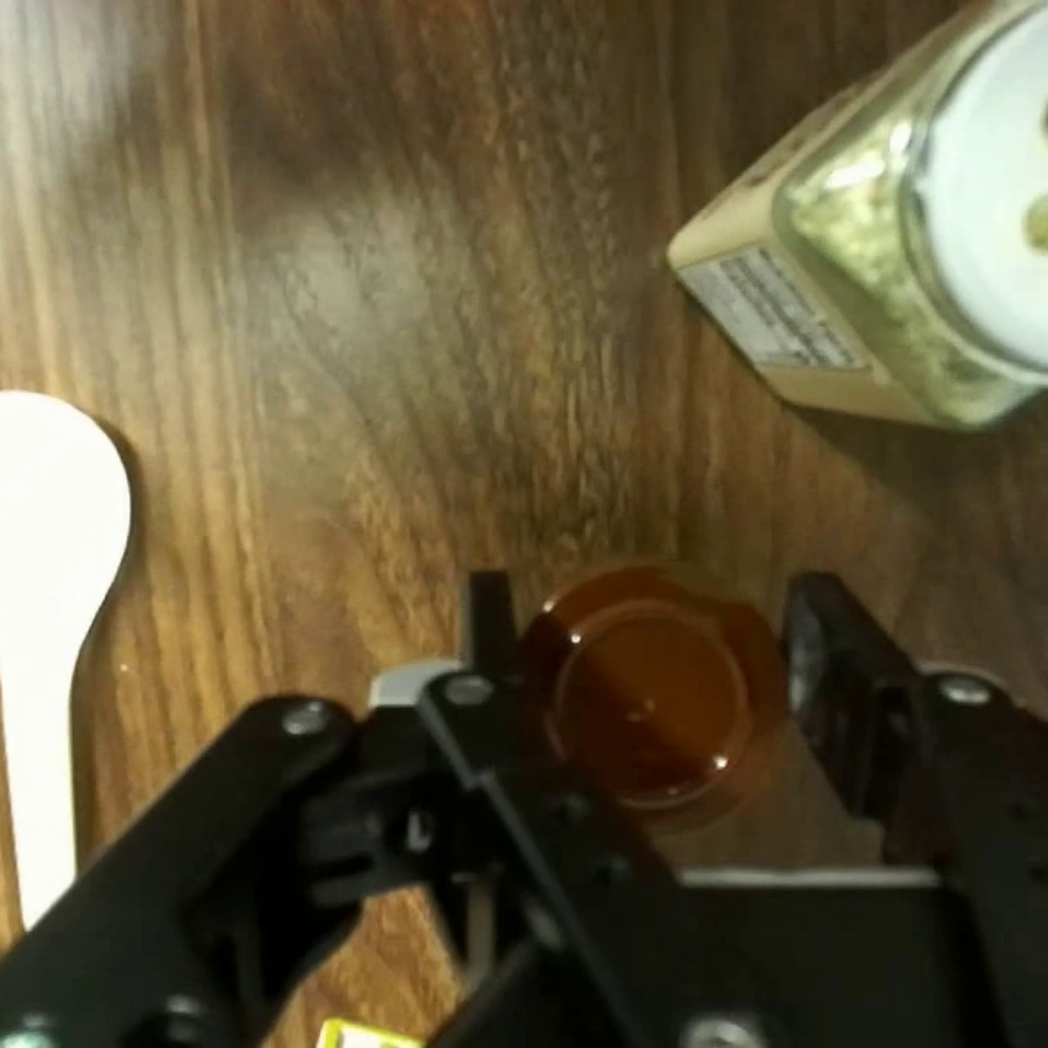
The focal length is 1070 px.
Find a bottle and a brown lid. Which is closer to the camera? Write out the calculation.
Bottle: pixel (1023, 220), depth ≈ 10.9 cm
Brown lid: pixel (649, 652), depth ≈ 16.2 cm
Depths: 10.9 < 16.2
Closer to the camera: bottle
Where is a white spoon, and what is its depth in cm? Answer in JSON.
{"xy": [28, 470], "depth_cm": 20.9}
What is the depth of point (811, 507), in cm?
21.9
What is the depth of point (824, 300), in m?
0.142
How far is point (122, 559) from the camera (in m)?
0.220
